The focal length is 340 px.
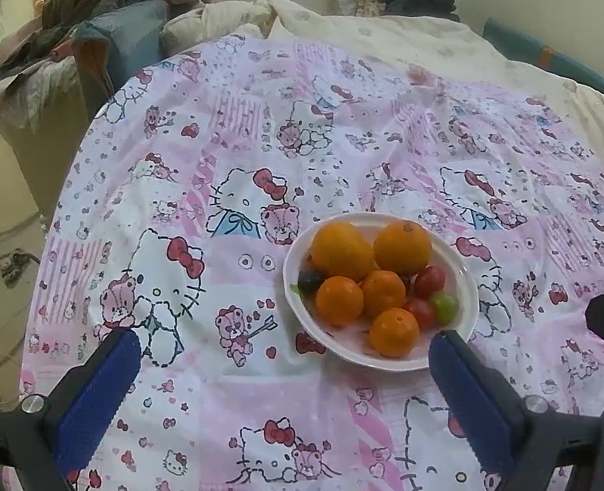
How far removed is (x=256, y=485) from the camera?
0.19 m

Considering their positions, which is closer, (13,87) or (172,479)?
(172,479)

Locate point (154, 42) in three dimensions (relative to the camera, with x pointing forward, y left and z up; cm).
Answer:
(58.3, 30.9, 42.9)

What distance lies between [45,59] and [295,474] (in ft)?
2.92

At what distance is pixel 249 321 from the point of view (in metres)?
0.28

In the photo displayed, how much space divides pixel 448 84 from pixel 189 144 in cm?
71.7

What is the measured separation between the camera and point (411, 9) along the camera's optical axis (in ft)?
4.00

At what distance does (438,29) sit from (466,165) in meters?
0.99

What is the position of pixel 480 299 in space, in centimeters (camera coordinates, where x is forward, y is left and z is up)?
(33.0, -19.3, -5.9)

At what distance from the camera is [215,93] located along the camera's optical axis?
0.54 m

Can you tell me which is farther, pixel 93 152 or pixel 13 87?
pixel 13 87

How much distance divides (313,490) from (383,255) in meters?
0.23

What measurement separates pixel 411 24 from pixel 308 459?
4.800 feet

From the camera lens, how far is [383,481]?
202mm

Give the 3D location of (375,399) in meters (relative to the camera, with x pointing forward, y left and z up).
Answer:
(0.258, -0.061, -0.127)

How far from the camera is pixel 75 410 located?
60 millimetres

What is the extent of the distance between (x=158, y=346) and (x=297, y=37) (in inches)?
33.44

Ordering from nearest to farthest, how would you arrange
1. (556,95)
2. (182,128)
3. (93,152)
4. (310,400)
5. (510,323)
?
(310,400)
(510,323)
(93,152)
(182,128)
(556,95)

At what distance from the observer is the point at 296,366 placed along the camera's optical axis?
270mm

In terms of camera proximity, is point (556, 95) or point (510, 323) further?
point (556, 95)

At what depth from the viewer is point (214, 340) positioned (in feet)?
0.88

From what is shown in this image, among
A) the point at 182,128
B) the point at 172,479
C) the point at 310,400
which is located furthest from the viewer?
the point at 182,128

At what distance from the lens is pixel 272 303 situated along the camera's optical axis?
30.0 centimetres
